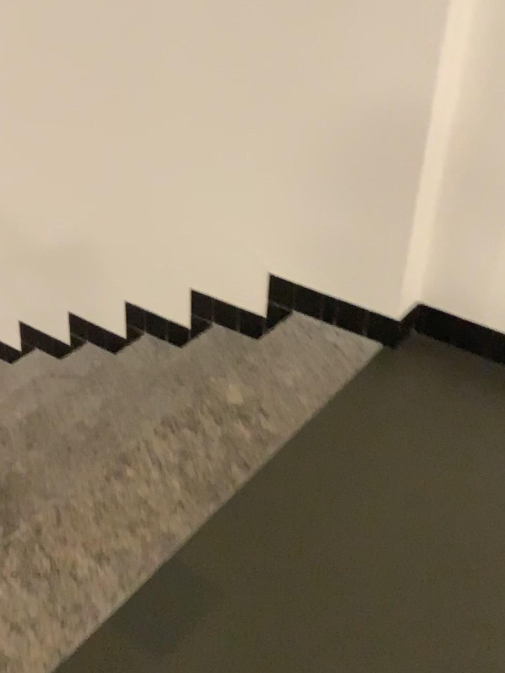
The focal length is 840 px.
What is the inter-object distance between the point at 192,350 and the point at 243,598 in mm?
995

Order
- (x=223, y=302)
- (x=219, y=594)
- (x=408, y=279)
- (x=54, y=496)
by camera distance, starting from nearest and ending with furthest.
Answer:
(x=219, y=594) → (x=54, y=496) → (x=408, y=279) → (x=223, y=302)

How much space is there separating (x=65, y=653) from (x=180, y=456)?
1.83ft

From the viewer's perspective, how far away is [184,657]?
156cm

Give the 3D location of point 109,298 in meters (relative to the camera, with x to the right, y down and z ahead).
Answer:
(-0.53, -0.14, 3.08)

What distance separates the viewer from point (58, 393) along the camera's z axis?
9.05 feet

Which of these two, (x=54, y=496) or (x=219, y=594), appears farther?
(x=54, y=496)

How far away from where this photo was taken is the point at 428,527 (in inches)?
72.8

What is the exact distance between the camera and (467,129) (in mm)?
2157

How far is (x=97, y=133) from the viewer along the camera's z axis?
2.74m

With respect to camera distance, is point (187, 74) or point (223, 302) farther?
point (223, 302)

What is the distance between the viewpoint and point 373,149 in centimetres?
218

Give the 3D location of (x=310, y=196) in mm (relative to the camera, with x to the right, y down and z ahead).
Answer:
(165, -398, 2372)

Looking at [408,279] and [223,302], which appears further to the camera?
[223,302]

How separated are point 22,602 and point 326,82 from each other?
1.44 metres

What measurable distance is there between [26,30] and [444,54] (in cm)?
142

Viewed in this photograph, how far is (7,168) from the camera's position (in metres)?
3.09

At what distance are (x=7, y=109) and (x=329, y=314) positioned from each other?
140 centimetres

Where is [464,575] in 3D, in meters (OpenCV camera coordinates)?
(0.43, 0.48, 1.75)

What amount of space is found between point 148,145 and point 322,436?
3.73 ft

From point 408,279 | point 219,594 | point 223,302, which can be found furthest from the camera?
point 223,302

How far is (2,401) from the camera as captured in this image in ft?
9.60

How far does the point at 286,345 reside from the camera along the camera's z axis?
243cm
